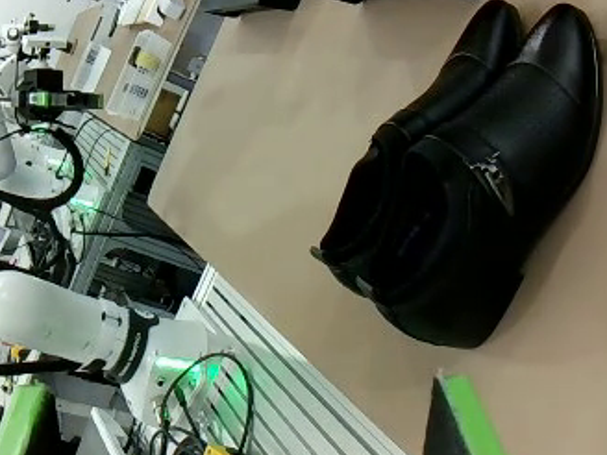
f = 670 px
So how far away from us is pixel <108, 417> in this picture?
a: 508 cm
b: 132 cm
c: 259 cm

b

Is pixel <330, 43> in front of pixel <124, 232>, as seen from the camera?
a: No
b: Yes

b

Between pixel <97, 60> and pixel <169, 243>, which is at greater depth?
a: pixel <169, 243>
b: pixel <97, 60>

b

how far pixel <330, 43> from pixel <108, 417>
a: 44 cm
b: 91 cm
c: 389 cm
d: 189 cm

b

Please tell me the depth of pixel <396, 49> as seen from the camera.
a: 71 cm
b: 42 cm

a

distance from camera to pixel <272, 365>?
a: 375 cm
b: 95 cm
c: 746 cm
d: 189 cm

b

